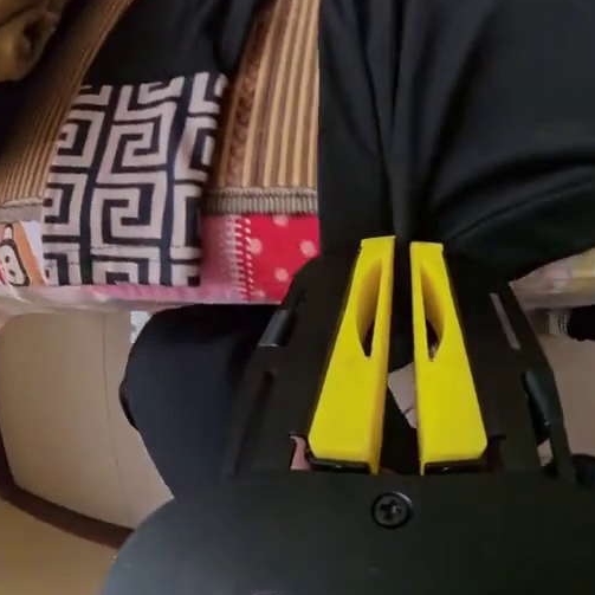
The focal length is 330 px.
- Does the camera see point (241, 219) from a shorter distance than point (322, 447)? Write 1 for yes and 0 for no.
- 0
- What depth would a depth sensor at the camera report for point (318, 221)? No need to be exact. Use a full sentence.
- Point (318, 221) has a depth from the camera of 19 cm.
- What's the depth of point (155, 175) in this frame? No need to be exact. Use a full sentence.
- From where the picture was taken, point (155, 175) is about 19 cm away.
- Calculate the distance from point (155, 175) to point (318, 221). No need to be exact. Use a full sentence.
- The distance from point (155, 175) to point (318, 221) is 10 cm.
